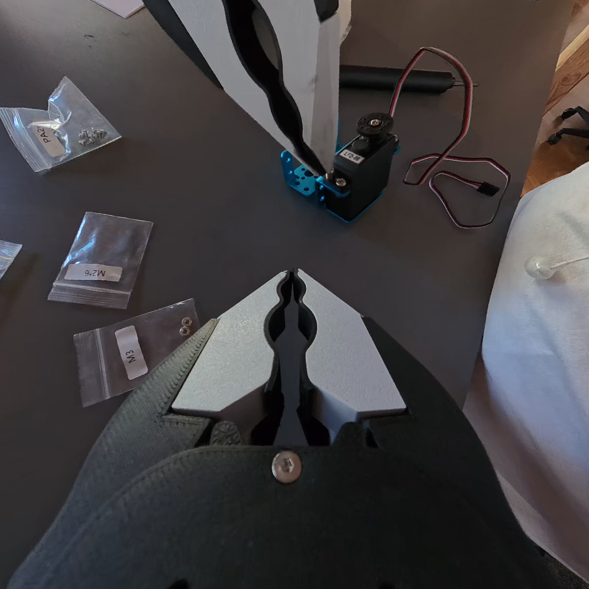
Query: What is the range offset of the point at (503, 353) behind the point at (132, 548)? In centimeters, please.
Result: 12.1 cm farther.
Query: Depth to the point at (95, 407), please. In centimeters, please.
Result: Depth: 13.0 cm.
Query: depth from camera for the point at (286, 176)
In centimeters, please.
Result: Maybe 18.4 cm.
